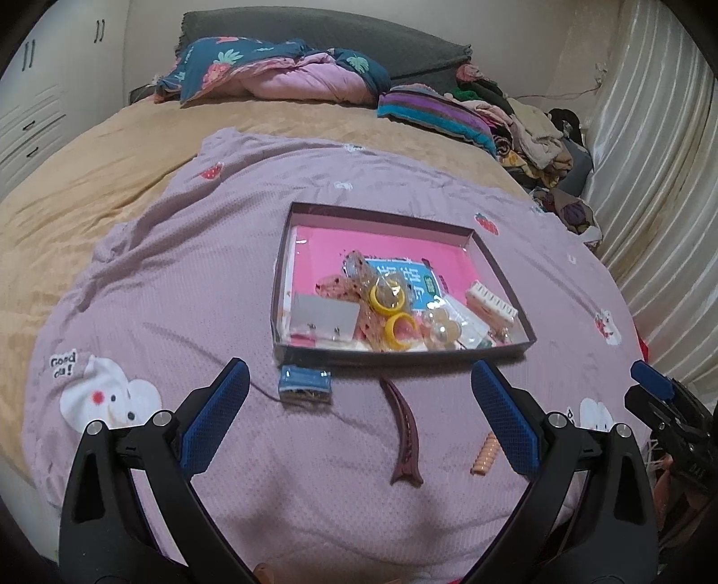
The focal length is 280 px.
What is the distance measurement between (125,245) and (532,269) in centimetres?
68.0

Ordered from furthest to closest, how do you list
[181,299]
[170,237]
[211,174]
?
[211,174] → [170,237] → [181,299]

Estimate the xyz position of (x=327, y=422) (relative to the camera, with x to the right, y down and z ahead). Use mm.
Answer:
(-27, 118, 220)

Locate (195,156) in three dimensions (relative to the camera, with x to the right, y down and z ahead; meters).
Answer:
(-0.373, -0.299, 0.503)

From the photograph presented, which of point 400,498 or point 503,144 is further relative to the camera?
point 503,144

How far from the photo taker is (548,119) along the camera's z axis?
4.667 feet

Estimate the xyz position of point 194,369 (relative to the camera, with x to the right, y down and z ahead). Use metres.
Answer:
(-0.150, 0.076, 0.213)

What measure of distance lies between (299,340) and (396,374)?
0.101 metres

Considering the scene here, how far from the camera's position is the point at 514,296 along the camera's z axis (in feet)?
1.126

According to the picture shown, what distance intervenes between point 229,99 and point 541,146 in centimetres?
184.0

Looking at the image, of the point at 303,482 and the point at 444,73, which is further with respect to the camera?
the point at 444,73

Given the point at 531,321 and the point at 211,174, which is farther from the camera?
the point at 211,174

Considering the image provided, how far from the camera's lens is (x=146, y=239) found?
28.0 cm

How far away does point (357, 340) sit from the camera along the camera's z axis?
0.921 ft

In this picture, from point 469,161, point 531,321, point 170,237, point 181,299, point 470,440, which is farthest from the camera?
point 469,161

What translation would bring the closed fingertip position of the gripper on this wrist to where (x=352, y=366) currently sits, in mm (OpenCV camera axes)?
(-5, 41, 125)

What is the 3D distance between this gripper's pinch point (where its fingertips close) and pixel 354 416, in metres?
0.127

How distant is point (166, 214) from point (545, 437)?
450 mm

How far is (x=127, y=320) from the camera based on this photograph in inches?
8.71

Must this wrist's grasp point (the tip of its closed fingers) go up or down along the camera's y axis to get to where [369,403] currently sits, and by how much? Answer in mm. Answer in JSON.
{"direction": "down", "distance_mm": 73}

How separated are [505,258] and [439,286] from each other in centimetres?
20.0

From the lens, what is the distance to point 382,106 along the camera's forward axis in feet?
3.407

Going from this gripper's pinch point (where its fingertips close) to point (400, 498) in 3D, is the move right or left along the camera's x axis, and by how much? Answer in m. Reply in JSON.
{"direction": "right", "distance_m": 0.036}

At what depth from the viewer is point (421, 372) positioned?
274 mm

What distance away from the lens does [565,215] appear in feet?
4.278

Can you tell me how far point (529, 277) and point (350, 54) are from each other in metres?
1.261

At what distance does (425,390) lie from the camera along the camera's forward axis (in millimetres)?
261
